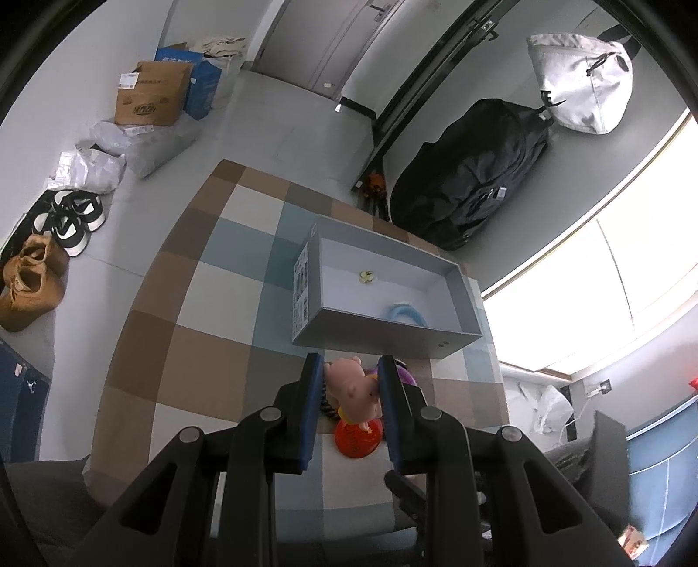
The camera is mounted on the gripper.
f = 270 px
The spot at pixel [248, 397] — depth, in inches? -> 7.0 inches.
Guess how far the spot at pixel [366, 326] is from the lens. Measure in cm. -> 20.1 centimetres.
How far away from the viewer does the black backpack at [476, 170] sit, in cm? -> 45.2 centimetres.
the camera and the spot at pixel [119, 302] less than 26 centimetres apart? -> No.
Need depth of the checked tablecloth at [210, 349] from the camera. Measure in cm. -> 18.0 centimetres.
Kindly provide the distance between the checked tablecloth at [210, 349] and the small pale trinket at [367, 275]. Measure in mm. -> 182 millimetres.
